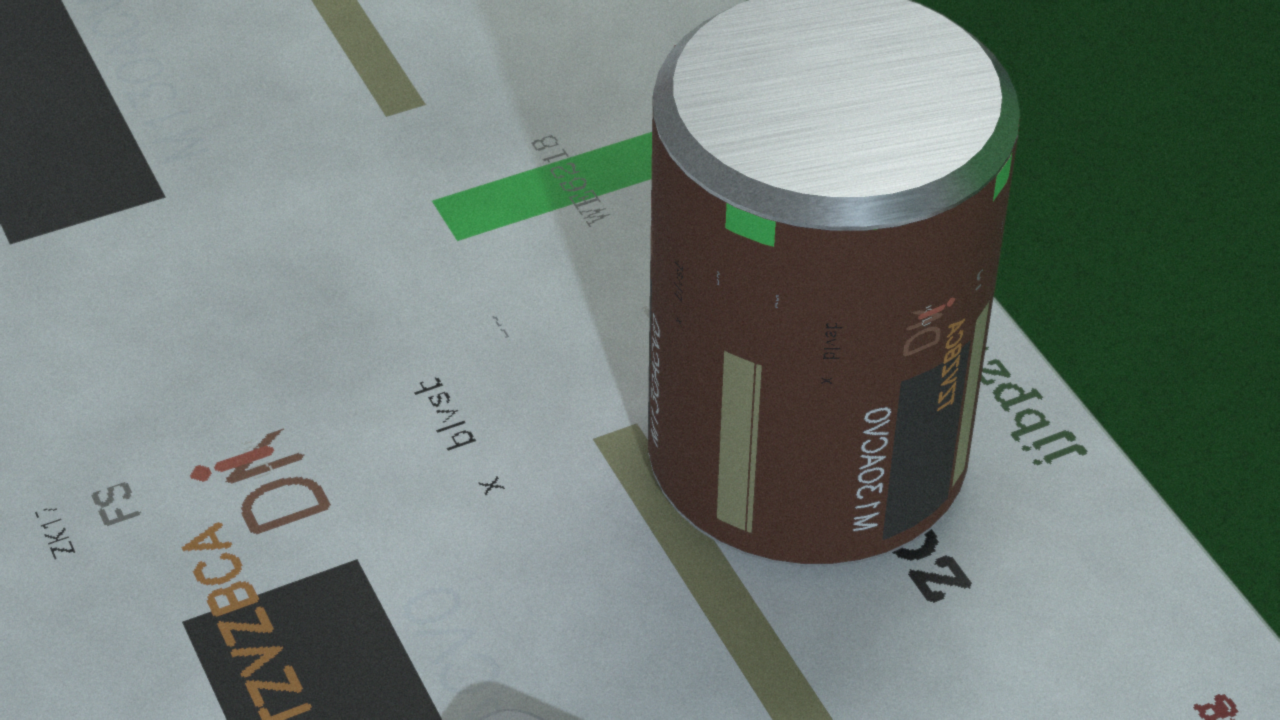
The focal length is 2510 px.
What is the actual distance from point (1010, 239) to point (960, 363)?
4.756 ft

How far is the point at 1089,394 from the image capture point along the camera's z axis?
72.44 inches

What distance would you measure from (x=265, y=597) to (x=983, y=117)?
18.9 centimetres

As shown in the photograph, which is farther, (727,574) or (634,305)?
(634,305)

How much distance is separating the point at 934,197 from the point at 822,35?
0.051 m

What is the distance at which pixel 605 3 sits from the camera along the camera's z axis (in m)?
0.701

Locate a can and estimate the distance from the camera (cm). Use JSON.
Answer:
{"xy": [823, 272], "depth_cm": 49.0}

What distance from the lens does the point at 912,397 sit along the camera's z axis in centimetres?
52.1

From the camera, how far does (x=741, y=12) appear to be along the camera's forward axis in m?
0.520

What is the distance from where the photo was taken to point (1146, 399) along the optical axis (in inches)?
72.32

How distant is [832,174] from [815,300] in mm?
26

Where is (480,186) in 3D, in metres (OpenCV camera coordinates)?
(-0.041, -0.045, 0.647)

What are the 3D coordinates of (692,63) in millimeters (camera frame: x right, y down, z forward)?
(11, -60, 509)

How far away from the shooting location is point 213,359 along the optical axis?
1.977 feet

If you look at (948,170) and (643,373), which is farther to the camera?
(643,373)

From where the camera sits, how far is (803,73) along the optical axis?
1.662 ft

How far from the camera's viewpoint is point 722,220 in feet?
1.610

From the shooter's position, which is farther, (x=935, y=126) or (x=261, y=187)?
(x=261, y=187)
